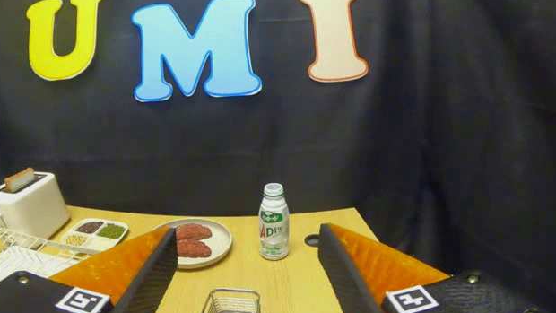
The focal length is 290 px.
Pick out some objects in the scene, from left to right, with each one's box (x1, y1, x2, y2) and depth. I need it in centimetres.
divided food tray: [58, 218, 129, 253]; 59.9 cm
white round plate: [157, 218, 232, 270]; 61.7 cm
white plastic bottle: [259, 183, 290, 260]; 52.4 cm

